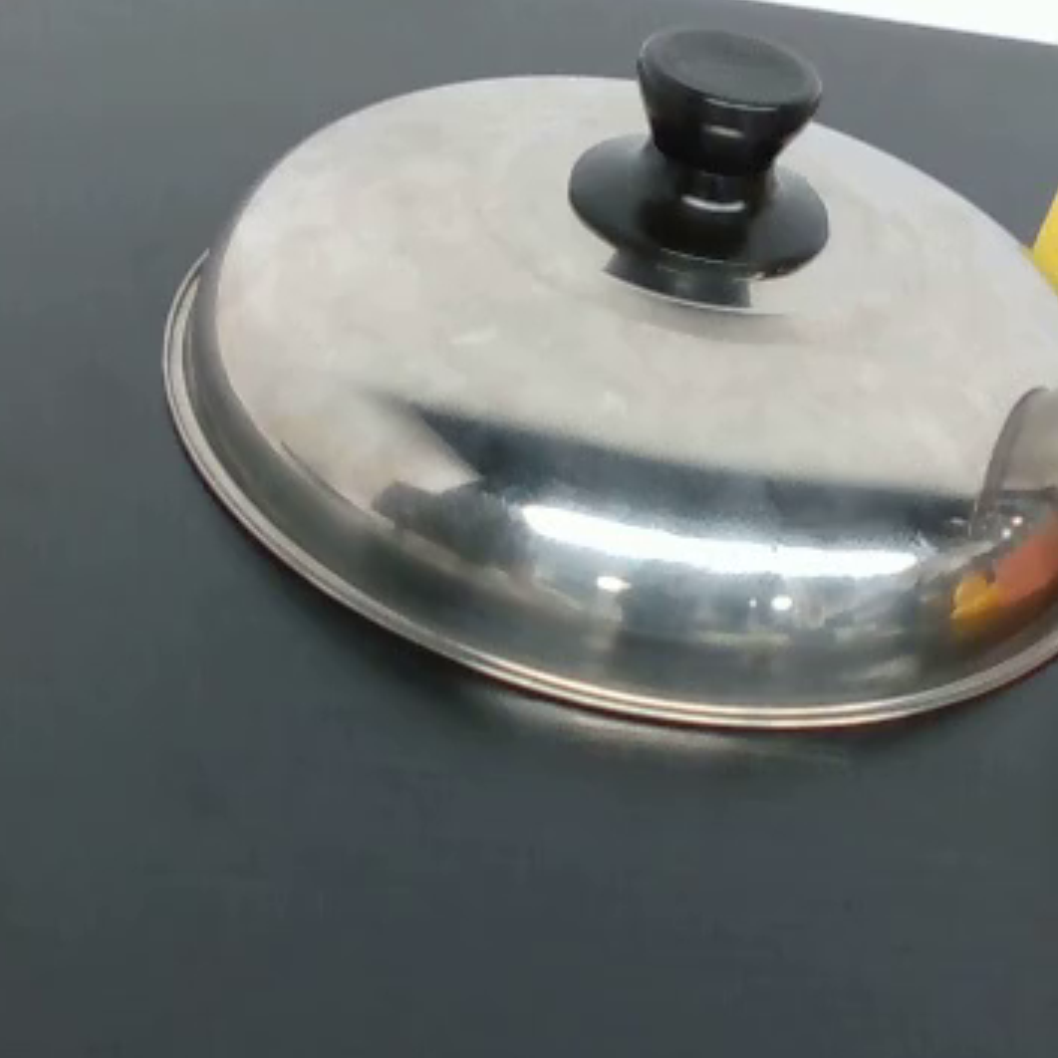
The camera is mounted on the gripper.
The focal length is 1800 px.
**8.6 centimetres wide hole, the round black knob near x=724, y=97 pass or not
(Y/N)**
Y

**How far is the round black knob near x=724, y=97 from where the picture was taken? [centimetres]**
about 35.9 centimetres

